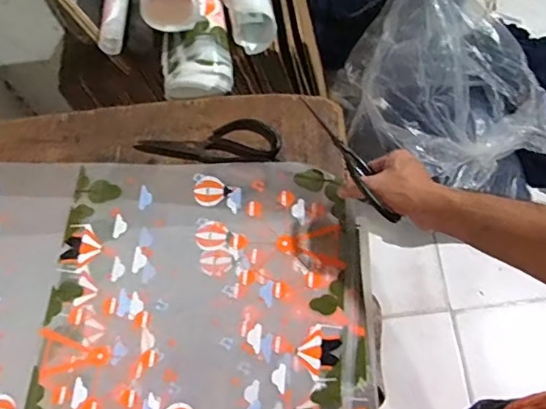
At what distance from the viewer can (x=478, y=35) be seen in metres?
1.496

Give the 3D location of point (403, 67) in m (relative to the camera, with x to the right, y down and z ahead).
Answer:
(0.334, -0.348, 1.289)

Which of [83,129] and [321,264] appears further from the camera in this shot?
[83,129]

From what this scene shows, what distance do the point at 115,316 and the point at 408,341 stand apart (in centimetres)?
95.7

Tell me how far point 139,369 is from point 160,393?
0.124 feet

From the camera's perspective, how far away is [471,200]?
0.503m

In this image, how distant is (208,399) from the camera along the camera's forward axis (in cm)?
61.7

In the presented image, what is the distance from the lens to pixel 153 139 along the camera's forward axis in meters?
0.745

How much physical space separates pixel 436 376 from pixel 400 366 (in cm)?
10.1

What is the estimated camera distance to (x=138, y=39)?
2.933 feet

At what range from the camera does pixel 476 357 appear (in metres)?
1.383

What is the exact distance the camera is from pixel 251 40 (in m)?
0.887

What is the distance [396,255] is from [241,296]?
35.90 inches

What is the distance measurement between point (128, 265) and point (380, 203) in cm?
32.8

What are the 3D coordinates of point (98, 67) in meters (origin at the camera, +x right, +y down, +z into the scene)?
(-0.291, -0.233, 0.918)

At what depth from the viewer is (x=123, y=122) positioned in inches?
29.93

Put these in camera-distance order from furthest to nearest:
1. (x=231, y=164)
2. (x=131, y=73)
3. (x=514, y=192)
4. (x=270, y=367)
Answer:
(x=514, y=192)
(x=131, y=73)
(x=231, y=164)
(x=270, y=367)

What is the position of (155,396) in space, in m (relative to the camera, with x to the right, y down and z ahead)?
(-0.130, 0.218, 0.628)

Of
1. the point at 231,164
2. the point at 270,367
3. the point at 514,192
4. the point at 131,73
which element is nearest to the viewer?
the point at 270,367

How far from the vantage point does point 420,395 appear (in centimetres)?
134.1

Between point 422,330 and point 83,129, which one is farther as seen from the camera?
point 422,330

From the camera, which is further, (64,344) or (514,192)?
(514,192)

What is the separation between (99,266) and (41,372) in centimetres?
13.4
